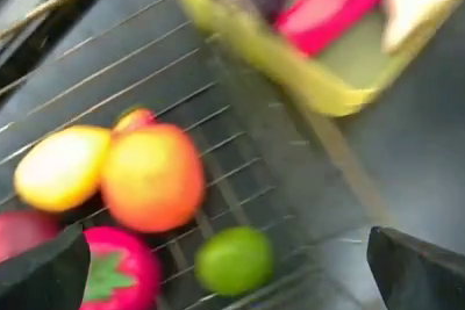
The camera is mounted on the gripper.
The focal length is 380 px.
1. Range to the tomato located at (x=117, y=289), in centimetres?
24 cm
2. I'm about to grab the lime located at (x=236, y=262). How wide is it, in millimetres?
54 mm
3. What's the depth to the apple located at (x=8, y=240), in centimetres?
25 cm
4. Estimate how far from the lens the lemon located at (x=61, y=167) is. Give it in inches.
11 in
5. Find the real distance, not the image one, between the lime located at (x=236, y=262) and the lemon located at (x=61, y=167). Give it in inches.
5 in
